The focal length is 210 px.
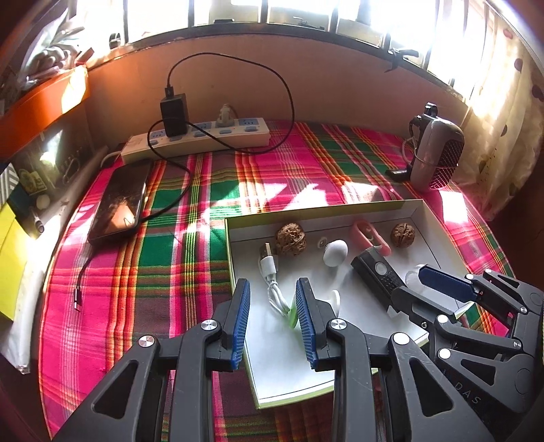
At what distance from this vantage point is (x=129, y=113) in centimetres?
31.6

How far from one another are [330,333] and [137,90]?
49.0cm

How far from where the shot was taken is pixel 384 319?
158 mm

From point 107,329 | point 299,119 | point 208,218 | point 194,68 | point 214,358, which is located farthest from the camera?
point 299,119

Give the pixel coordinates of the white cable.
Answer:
(272, 279)

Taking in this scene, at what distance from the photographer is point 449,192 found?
0.316 meters

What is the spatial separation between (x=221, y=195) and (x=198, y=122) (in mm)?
250

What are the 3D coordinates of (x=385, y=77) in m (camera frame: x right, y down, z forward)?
(0.263, -0.356, 0.333)

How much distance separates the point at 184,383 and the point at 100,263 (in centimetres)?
20.1

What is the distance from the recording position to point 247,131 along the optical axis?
309 mm

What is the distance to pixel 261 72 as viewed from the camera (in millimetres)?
325

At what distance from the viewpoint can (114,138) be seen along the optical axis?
34.4 centimetres

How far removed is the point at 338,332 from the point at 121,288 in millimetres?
191

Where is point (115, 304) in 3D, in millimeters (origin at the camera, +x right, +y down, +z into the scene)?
(-147, 69, 147)

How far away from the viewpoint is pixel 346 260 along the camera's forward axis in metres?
0.196

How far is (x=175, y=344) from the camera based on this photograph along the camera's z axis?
7.0 cm

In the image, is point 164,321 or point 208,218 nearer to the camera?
point 164,321

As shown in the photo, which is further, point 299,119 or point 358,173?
point 299,119
